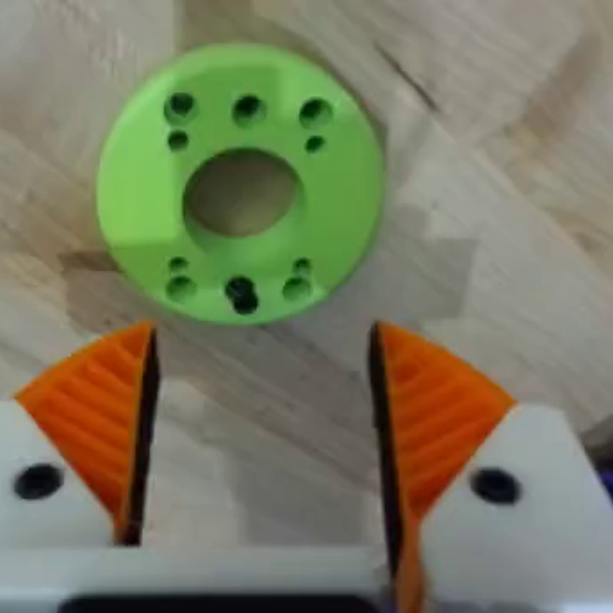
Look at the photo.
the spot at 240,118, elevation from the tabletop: 0.7 inches
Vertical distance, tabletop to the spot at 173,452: 0.0 inches
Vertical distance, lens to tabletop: 8.1 inches
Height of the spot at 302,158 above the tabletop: 0.8 inches
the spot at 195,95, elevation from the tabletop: 0.8 inches
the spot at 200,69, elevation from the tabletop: 0.8 inches
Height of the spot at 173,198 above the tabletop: 0.8 inches
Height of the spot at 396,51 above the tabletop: 0.0 inches
